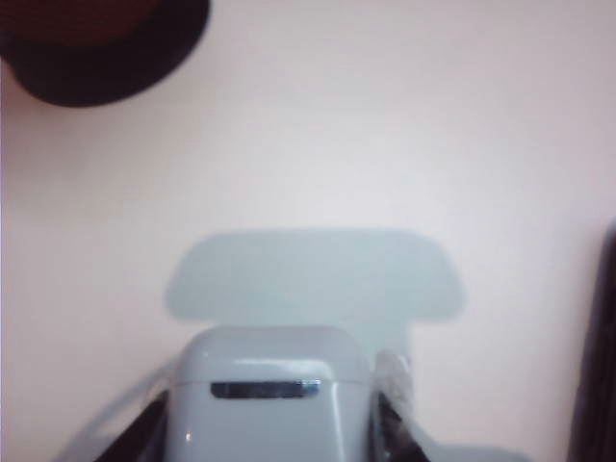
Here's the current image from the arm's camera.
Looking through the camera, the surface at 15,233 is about 14.8 cm away.
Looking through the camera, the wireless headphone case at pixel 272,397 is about 9.1 cm away.
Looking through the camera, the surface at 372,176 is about 14.2 cm away.
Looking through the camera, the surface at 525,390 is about 11.3 cm away.
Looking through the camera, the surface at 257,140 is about 15.3 cm away.
